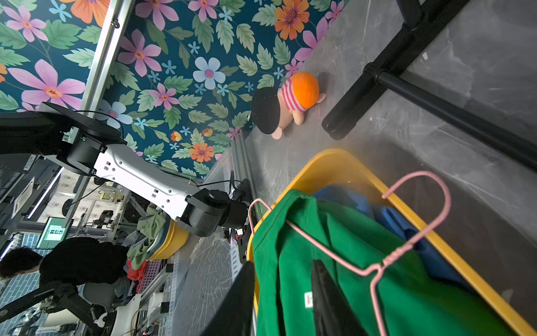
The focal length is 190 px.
Query: Check whether the end effector's approach axis comes within 5 centimeters of the plush toy at [287, 99]. Answer yes or no.
Result: Yes.
Query: The plush toy at [287, 99] — how far ahead of the fingertips along the approach axis (cm)?
Result: 37.7 centimeters.
